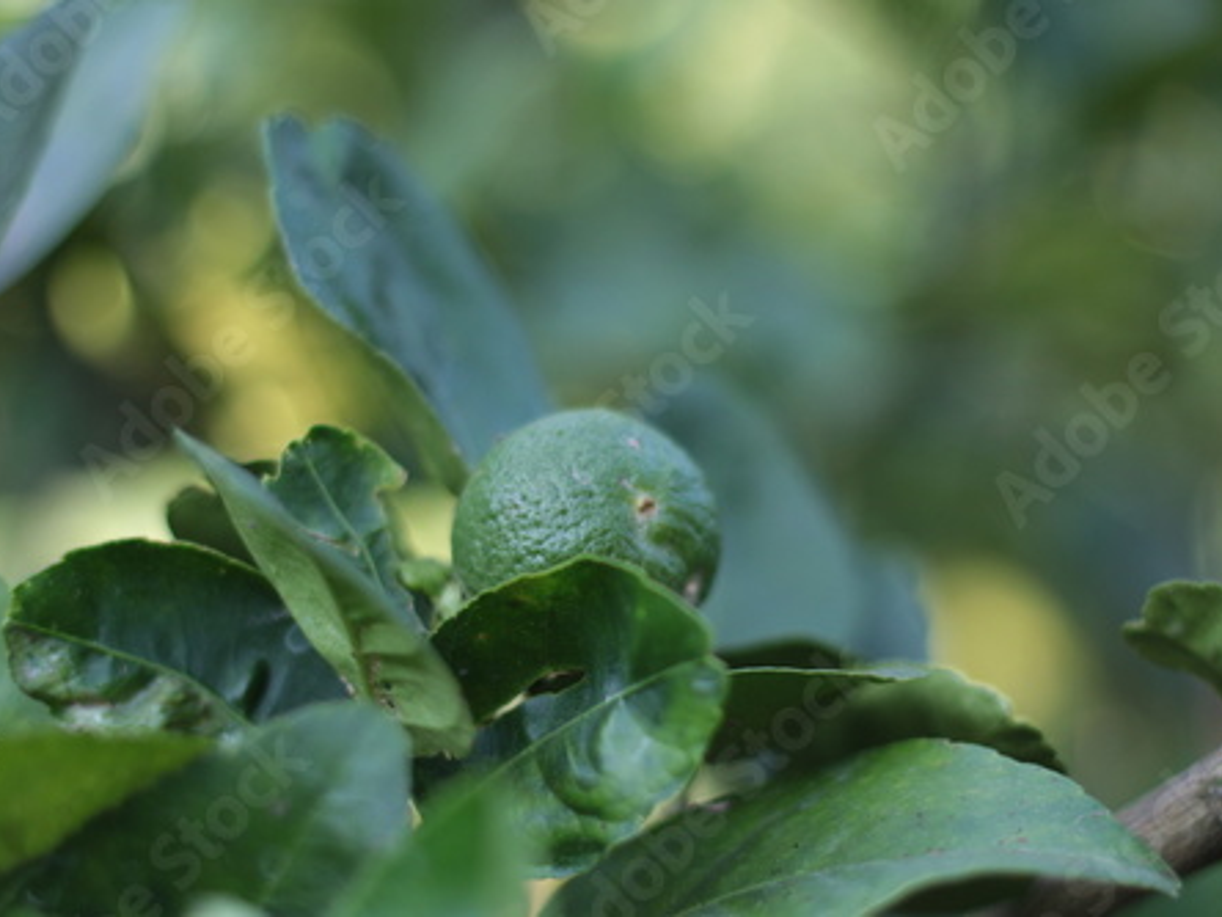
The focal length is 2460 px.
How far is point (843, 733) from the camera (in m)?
0.387
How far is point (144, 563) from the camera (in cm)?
36.3
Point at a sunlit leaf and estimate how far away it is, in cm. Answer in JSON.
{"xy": [403, 290], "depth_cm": 44.7}
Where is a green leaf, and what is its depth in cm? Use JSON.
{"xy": [238, 824], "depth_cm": 32.0}
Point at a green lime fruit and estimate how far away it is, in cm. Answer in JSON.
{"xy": [587, 505], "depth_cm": 37.9}
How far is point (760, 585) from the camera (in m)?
0.506
